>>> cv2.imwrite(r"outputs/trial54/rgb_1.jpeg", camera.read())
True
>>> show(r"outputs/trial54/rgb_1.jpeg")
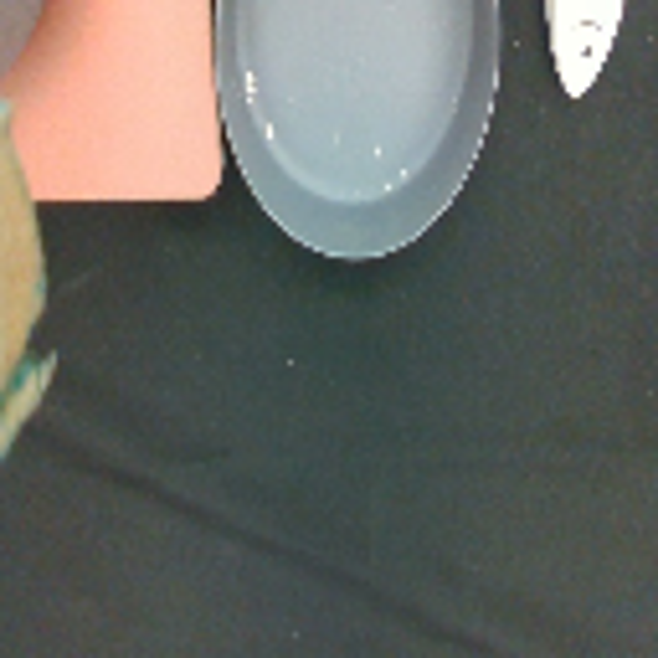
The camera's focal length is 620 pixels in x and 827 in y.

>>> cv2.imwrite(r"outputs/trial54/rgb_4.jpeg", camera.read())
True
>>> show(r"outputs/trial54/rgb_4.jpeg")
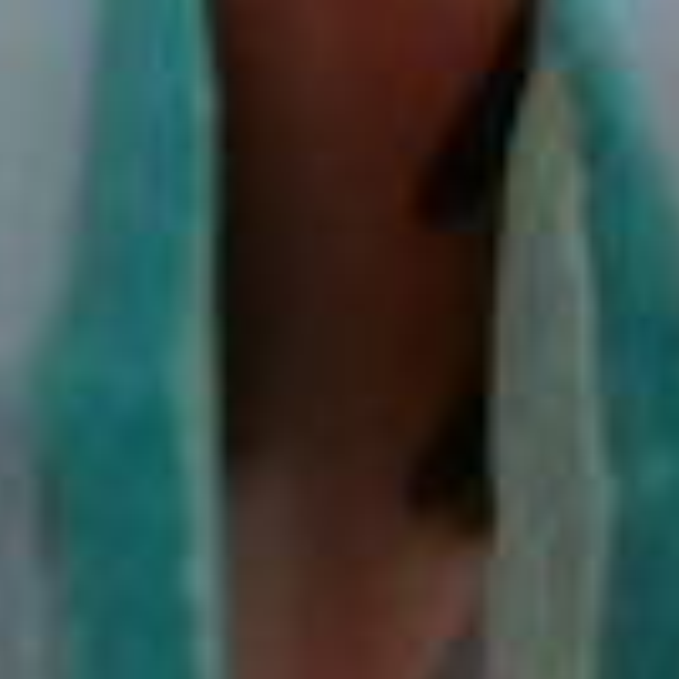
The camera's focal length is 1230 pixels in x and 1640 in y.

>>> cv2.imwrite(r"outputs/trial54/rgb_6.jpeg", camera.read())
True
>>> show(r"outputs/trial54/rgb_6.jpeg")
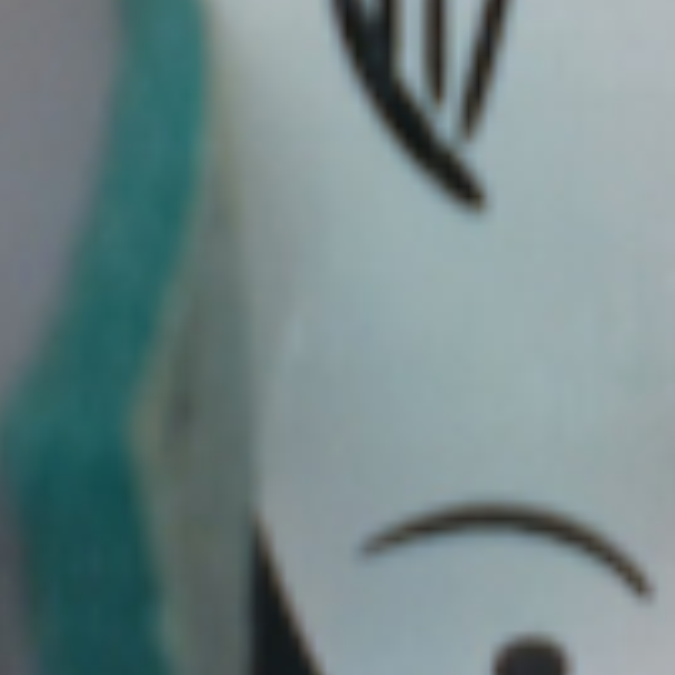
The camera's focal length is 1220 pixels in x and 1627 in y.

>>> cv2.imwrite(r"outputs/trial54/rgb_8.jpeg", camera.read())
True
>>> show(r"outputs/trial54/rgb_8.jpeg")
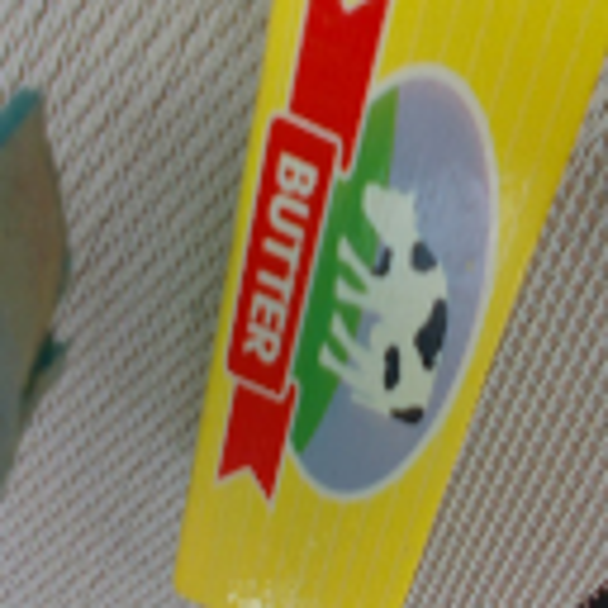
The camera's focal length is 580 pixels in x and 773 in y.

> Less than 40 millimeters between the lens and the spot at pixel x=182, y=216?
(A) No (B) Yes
(A)
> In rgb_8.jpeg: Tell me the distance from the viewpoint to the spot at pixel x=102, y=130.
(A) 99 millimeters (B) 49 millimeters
(A)
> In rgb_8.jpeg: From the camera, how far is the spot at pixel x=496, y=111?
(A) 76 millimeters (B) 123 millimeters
(A)
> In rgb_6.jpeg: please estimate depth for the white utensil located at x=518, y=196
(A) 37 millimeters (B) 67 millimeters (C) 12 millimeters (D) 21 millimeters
(B)
